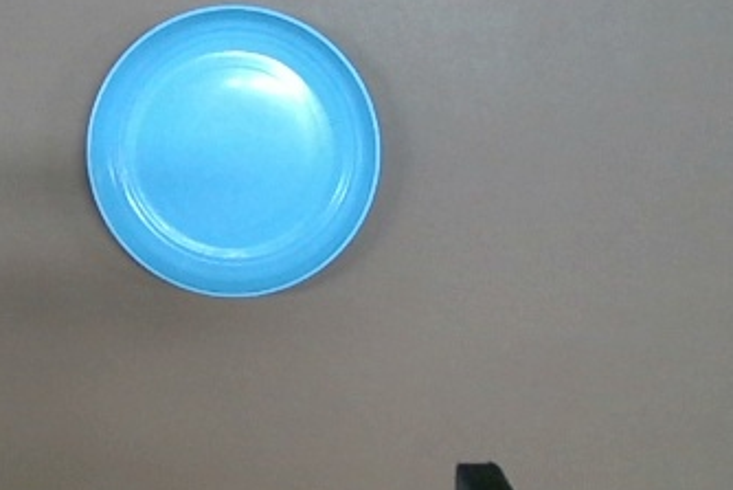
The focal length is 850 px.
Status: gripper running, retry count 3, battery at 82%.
What does the blue plate located at (231, 150) measure across, in meters?
around 0.197 m
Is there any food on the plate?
No, the plate is empty.
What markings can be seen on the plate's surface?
Concentric rings and shiny highlights
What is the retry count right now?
3 retries
How far does the camera sit from the blue plate located at (231, 150), in meters?
around 0.589 m
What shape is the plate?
Round
